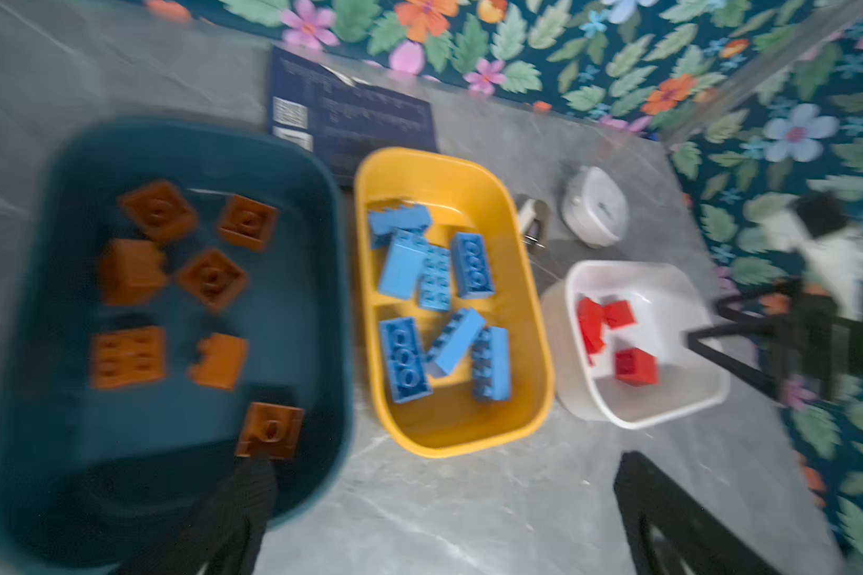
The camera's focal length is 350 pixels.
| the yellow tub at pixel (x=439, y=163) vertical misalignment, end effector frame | 0.8 in up |
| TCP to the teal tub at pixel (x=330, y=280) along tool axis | 7.0 in |
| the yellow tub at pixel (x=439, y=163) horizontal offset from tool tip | 0.6 in to the left |
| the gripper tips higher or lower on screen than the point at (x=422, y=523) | higher |
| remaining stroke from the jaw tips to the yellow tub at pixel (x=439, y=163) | 11.3 in |
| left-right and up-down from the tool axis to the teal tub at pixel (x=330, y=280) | 3.8 in to the left / 1.7 in down |
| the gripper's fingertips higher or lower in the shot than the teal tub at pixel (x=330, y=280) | lower |
